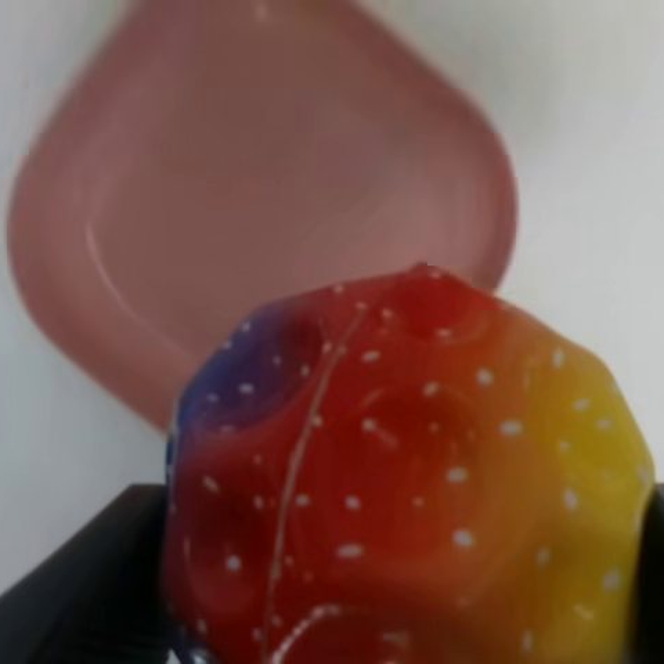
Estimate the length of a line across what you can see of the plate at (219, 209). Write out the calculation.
Actual span ~ 13.9 cm
Edges: (15, 273), (451, 86)
Apparent span = sqrt((451 - 15)**2 + (273 - 86)**2) = 474 px
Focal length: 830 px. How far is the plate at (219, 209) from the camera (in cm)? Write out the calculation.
Depth = focal length * actual span / apparent span = 830 * 13.9 / 474 = 24.3 cm
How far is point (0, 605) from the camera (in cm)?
8.6
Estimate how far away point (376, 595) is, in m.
0.08
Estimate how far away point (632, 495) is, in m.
0.10
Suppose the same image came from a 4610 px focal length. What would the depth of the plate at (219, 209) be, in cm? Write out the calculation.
Depth = focal length * actual span / apparent span = 4610 * 13.9 / 474 = 135.2 cm
